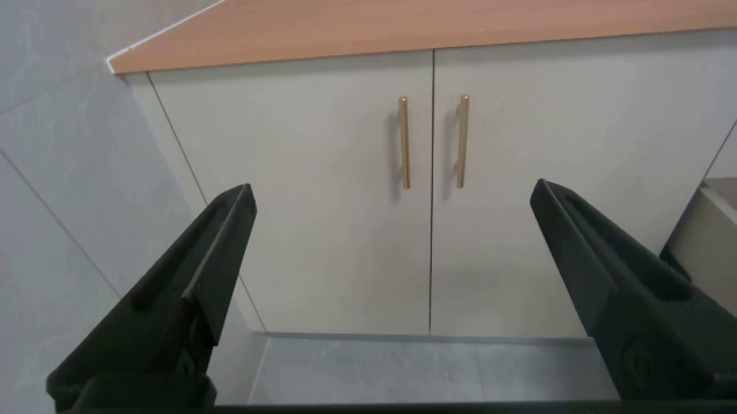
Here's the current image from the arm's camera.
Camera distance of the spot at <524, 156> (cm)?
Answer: 56.4
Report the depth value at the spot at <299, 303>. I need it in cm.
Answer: 83.9
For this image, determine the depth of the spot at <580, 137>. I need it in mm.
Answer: 538
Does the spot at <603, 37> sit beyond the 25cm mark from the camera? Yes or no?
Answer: yes
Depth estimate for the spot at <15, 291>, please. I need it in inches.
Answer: 15.1
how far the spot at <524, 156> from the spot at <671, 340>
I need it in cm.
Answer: 54.1
